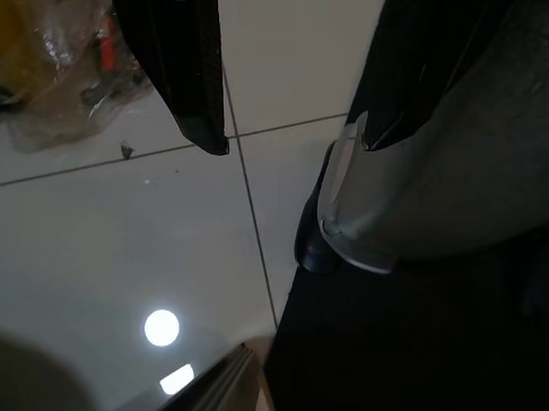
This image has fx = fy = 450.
Need to know how much deeper the spot at pixel (296, 101) is than the spot at pixel (40, 8). [m]
About 0.135 m
How far back from the lens is the spot at pixel (130, 164), in m?
About 0.655 m
The spot at pixel (130, 164) is how far from the spot at pixel (125, 399), in m?
About 0.330 m
Report the depth value at the spot at pixel (92, 66). [m]
About 0.633 m
